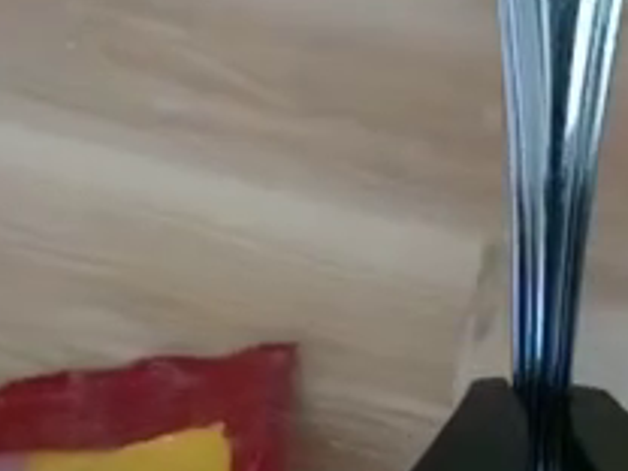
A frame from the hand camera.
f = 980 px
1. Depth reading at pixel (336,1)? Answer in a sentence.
As far as I can tell, pixel (336,1) is 5.4 in from the camera.
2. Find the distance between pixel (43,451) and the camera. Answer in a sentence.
As far as I can tell, pixel (43,451) is 5.8 in from the camera.
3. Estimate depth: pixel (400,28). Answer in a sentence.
The camera depth at pixel (400,28) is 5.4 in.
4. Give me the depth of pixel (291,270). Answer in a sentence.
The camera is separated from pixel (291,270) by 5.8 in.
